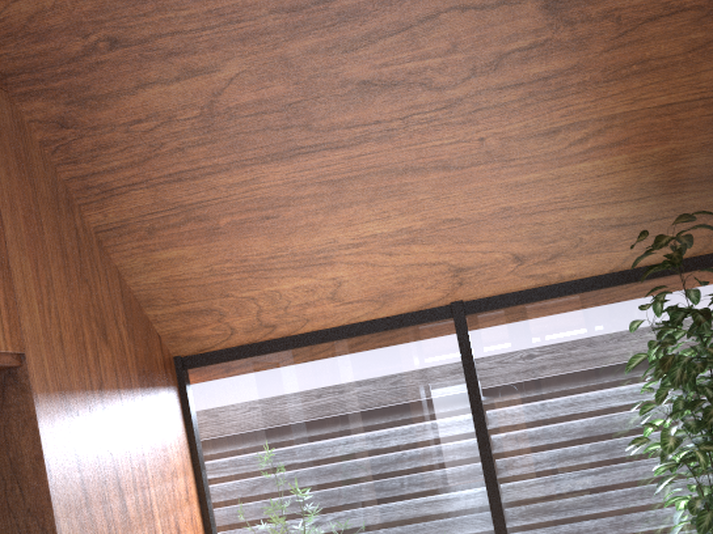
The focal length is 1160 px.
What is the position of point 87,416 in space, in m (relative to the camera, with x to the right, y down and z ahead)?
(-0.86, 0.48, 3.65)

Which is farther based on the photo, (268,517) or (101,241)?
(268,517)

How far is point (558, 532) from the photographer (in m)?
4.62

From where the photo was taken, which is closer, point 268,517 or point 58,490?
point 58,490

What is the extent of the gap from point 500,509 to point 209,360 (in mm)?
1338

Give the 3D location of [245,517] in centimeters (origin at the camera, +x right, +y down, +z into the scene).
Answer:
(-46, 104, 476)

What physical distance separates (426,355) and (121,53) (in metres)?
1.87

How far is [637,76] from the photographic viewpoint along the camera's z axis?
3823 mm

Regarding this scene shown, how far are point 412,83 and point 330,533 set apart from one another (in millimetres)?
1960

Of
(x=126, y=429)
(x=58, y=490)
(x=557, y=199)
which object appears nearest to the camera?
(x=58, y=490)

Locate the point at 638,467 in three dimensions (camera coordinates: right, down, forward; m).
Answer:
(1.11, 0.80, 4.61)

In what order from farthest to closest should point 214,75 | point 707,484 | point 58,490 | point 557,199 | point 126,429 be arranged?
point 707,484, point 557,199, point 126,429, point 214,75, point 58,490

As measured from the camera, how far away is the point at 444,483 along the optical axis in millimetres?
4686

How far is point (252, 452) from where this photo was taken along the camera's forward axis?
4786 mm

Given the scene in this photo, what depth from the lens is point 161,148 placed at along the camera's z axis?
3.84 m

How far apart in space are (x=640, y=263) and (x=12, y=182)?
8.07 ft

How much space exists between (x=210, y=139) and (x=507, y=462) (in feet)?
5.99

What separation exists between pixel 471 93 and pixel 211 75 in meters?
0.83

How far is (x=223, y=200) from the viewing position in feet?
13.4

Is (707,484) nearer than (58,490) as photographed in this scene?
No

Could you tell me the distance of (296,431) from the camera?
4.77 m

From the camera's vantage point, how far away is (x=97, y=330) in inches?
155

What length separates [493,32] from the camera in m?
3.61
